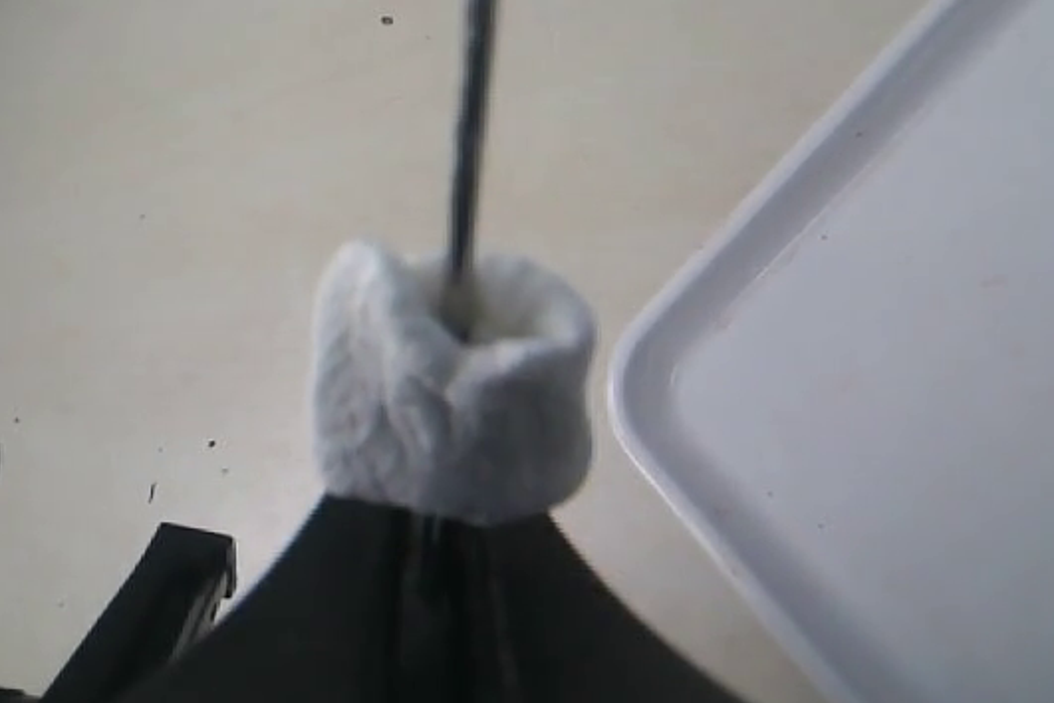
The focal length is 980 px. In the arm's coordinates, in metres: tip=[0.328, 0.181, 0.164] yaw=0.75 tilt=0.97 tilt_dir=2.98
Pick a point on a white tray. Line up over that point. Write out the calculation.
White tray: at (840, 396)
Where the gripper would land: (895, 557)
Error right in the picture ≈ -0.008 m
Error up in the picture ≈ 0.041 m
Picture right, in the arm's axes = (cos(yaw), sin(yaw)) = (cos(0.75), sin(0.75)) = (0.732, 0.682)
Picture up, in the arm's axes = (-sin(yaw), cos(yaw)) = (-0.682, 0.732)
Move = error right * picture right + error up * picture up = -0.008 * (0.732, 0.682) + 0.041 * (-0.682, 0.732) = (-0.034, 0.025) m
Target = tip + move = (0.328, 0.181) + (-0.034, 0.025) = (0.294, 0.206) m
Length of the move = sqrt((-0.034)^2 + 0.025^2) = 0.042 m
Lined up already (within 0.02 m)? 0.042 >= 0.02, so no
